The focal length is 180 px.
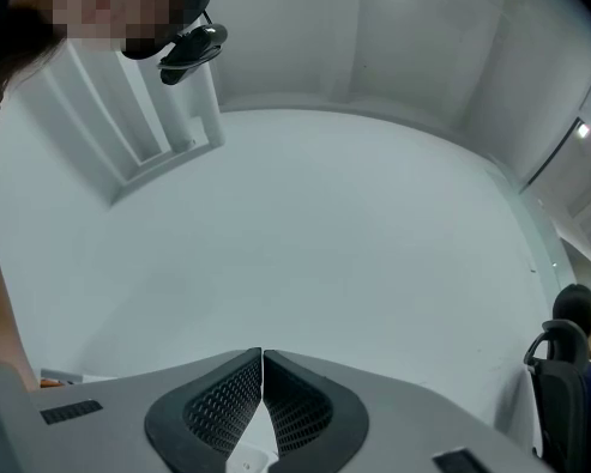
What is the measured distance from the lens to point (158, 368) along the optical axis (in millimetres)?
313

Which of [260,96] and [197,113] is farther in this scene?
[260,96]

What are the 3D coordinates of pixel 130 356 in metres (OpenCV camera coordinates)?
(-0.455, 0.332, 0.309)

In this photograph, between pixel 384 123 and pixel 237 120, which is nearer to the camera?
pixel 237 120

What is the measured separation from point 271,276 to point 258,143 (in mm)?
716

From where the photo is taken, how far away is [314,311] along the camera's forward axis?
458 millimetres

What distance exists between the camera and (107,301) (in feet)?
1.24

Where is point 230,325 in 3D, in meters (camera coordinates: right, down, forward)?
(-0.163, 0.229, 0.411)

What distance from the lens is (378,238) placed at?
24.04 inches

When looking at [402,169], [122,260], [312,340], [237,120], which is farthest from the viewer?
[237,120]

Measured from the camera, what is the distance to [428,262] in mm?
581

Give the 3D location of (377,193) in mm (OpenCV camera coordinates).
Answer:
(338, -180, 738)

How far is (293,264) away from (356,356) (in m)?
0.30

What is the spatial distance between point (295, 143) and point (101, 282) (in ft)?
3.46

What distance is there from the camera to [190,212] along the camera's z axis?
60.0 cm

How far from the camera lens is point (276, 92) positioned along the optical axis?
1.68 metres

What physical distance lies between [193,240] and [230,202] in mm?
194

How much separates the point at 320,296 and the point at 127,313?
0.59 metres

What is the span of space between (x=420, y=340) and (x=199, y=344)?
61.8 centimetres

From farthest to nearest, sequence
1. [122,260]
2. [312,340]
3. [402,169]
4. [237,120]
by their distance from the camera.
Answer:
[237,120] → [402,169] → [122,260] → [312,340]

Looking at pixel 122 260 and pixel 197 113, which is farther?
pixel 197 113

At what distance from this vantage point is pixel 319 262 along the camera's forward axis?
538mm

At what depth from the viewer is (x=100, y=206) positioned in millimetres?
552
